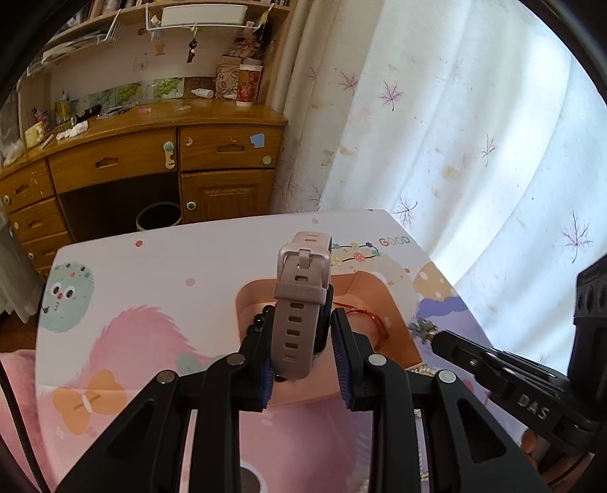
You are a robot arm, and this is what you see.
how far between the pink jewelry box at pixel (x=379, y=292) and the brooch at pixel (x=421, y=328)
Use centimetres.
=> 9.9 centimetres
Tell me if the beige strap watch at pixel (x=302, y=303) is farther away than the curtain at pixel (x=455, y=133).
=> nope
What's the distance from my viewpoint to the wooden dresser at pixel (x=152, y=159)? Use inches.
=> 22.1 inches
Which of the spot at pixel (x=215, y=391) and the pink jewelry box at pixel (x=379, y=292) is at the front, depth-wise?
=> the spot at pixel (x=215, y=391)
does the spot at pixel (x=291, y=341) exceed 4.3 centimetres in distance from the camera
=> yep
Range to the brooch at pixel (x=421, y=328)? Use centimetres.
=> 29.3 centimetres
